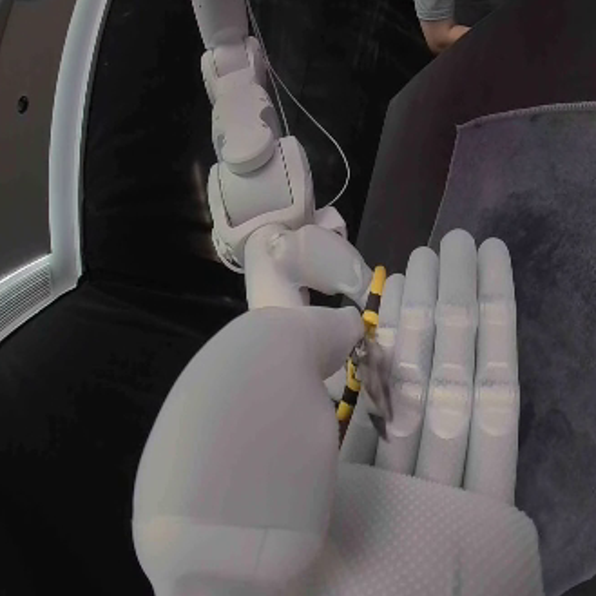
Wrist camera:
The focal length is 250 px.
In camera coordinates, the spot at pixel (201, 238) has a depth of 1305 millimeters.
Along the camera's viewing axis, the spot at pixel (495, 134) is 191 millimeters out.
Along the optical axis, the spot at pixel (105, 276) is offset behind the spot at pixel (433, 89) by 975 millimeters.
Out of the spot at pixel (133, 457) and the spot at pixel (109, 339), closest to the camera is the spot at pixel (133, 457).
